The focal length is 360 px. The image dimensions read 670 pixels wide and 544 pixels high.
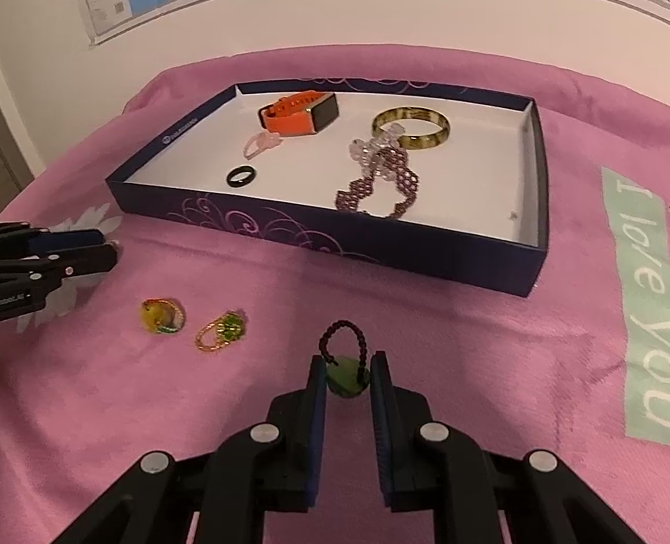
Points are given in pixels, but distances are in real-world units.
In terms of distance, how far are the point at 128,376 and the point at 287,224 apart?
0.370 ft

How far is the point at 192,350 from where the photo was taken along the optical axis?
0.157 meters

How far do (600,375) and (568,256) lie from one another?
0.234 ft

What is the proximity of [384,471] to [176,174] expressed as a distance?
281mm

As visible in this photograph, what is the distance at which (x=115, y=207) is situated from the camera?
262mm

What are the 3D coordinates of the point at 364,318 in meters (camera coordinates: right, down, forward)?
(0.013, 0.021, 0.156)

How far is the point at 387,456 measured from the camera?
0.073m

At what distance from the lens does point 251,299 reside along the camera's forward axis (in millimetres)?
173

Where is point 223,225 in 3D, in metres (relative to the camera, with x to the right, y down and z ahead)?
(-0.067, -0.028, 0.207)

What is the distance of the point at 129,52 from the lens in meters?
0.472

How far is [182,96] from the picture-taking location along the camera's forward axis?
0.462 metres

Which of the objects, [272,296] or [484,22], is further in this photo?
[484,22]

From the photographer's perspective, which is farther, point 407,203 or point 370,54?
point 370,54

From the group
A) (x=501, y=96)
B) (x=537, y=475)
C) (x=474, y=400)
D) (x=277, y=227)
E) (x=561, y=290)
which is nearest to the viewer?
(x=537, y=475)

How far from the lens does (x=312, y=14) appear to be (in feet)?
1.116

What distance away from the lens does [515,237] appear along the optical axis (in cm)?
17.5

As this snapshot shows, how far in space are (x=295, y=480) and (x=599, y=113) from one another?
1.275 feet

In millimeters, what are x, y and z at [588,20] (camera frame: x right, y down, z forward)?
(244, -249, 215)

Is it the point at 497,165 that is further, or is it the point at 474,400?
the point at 497,165

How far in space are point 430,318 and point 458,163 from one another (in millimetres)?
129

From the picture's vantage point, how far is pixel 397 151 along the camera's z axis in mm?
201

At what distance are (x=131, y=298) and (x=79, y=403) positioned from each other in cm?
7.0

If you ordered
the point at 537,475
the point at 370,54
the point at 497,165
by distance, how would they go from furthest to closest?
the point at 370,54 > the point at 497,165 > the point at 537,475
